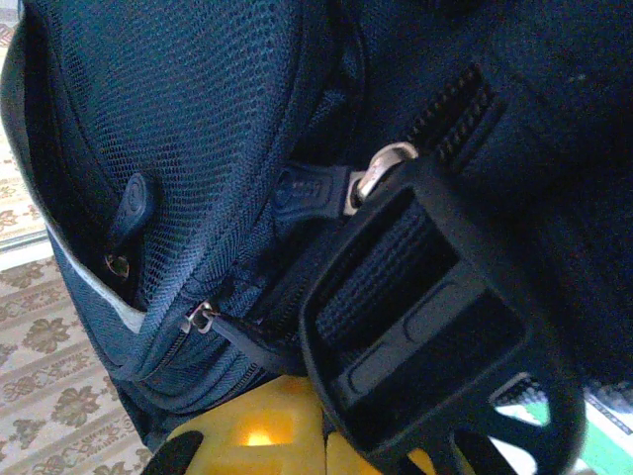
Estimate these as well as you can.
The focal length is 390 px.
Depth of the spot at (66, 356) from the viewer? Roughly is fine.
69cm
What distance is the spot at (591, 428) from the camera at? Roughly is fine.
13cm
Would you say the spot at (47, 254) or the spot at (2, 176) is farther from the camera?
the spot at (47, 254)
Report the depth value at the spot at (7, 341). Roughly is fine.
67cm
